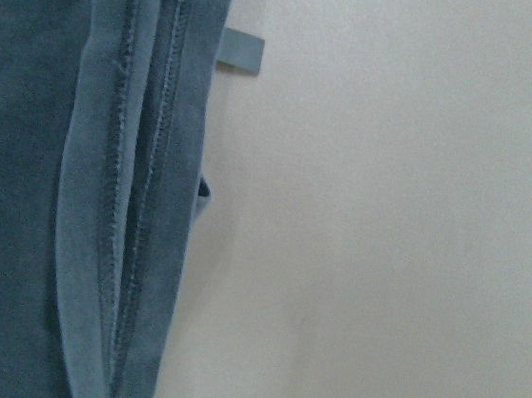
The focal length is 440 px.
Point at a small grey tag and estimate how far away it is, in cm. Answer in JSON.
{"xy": [240, 49], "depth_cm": 19.6}
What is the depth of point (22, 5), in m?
0.174
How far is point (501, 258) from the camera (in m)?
0.220
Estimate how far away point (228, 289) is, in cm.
19.5
